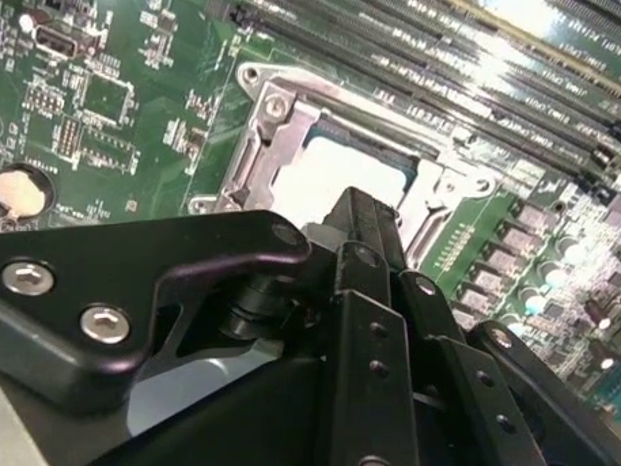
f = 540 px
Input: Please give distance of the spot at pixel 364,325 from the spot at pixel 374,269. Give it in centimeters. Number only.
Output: 2.8
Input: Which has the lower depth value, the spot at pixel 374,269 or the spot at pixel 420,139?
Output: spot at pixel 374,269
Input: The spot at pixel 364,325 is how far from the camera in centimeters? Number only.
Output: 9.1
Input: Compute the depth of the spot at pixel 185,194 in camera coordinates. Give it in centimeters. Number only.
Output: 21.6
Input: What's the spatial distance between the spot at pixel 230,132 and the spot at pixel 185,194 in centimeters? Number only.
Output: 3.2
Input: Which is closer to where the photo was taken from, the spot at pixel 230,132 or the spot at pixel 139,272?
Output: spot at pixel 139,272
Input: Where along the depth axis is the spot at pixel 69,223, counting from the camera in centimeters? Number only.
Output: 22.5
